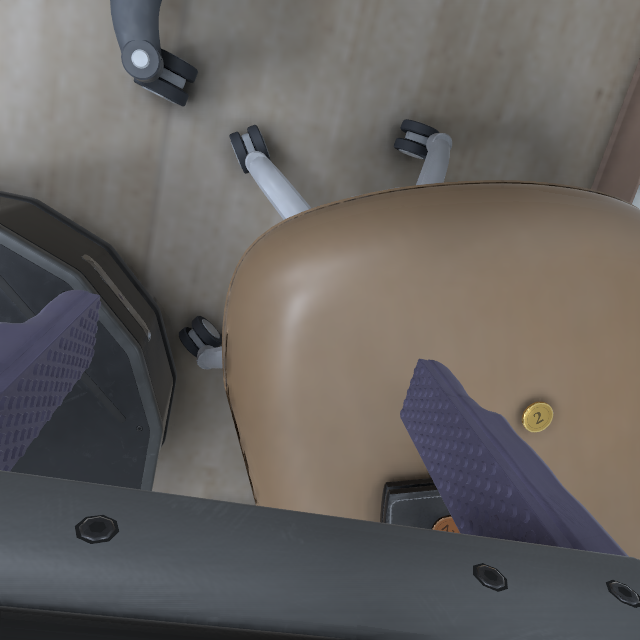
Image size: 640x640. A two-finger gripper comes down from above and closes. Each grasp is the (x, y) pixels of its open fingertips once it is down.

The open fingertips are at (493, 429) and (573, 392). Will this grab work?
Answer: Yes

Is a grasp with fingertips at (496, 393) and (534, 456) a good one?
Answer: No

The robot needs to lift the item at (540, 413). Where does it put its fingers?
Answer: [[511, 434], [557, 392]]

